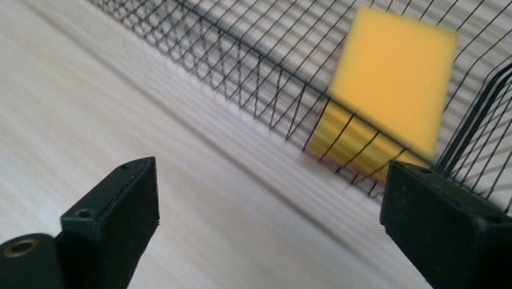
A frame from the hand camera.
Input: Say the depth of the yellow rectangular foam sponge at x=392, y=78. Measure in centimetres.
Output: 17.5 centimetres.
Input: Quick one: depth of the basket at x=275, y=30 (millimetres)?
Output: 237 millimetres.
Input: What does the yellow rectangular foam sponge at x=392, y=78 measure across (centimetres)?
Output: 6.4 centimetres.
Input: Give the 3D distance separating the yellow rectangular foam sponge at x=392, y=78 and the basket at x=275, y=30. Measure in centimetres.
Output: 10.3 centimetres.
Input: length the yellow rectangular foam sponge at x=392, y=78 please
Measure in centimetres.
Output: 10.5 centimetres.
